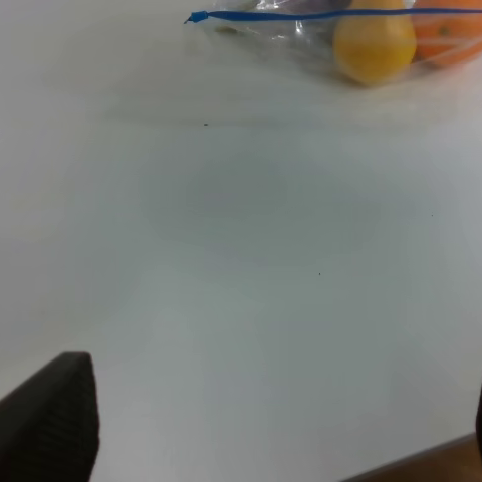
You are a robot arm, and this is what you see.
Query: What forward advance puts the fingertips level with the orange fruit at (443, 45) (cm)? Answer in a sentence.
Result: The fingertips would draw level with the orange fruit at (443, 45) after a forward move of 40.4cm.
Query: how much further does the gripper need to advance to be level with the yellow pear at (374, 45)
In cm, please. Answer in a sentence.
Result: The forward offset of the yellow pear at (374, 45) from the gripper's fingertips along the gripper's pointing direction is 37.7cm.
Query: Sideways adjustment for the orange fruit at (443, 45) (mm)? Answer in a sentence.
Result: To line the gripper up with the orange fruit at (443, 45), it needs to move 133mm to the right.
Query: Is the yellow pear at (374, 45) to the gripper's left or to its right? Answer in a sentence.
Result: Measured against the claw, the yellow pear at (374, 45) lies right.
